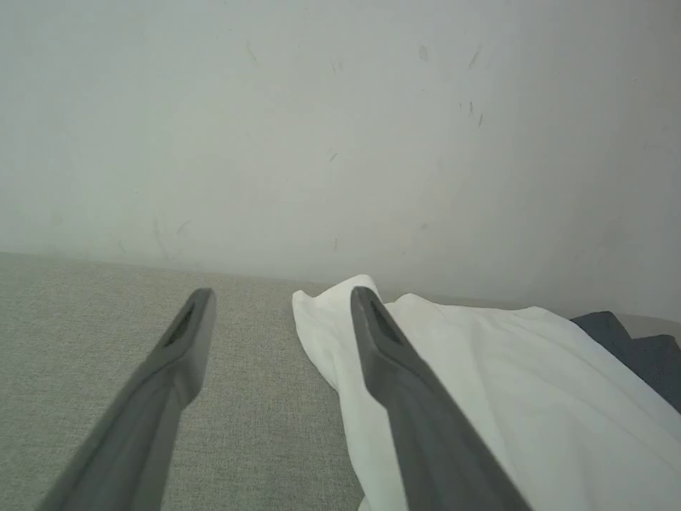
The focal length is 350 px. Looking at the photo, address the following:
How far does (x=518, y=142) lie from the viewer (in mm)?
487

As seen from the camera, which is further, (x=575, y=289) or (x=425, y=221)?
(x=575, y=289)

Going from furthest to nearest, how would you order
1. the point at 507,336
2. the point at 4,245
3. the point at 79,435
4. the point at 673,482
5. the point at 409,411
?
the point at 4,245 > the point at 507,336 > the point at 673,482 > the point at 79,435 > the point at 409,411

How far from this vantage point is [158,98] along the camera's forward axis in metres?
0.39

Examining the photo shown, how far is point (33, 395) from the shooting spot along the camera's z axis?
0.632ft

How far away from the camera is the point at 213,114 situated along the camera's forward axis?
0.41m

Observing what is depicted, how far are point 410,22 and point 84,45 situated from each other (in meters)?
0.37

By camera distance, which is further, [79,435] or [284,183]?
[284,183]

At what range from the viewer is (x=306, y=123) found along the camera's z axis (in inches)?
16.96

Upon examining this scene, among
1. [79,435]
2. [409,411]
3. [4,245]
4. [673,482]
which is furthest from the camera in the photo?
[4,245]

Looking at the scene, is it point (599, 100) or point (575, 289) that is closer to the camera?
point (599, 100)

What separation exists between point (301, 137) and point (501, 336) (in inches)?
12.39

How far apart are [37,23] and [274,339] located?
43.7cm

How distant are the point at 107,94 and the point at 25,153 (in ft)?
0.47

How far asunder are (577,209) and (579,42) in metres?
0.23

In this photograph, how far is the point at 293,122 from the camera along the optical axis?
428mm

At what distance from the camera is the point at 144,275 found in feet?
1.13

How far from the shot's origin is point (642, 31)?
1.451ft

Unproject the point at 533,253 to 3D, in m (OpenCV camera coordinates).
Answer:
(0.298, -0.003, 0.581)

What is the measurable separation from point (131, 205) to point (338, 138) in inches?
11.61

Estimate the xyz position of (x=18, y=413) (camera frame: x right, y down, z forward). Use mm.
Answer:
(-190, 94, 180)

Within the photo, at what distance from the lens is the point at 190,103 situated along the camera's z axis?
39.8 cm

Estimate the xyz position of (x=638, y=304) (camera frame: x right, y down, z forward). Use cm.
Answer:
(53.1, 8.7, 67.5)
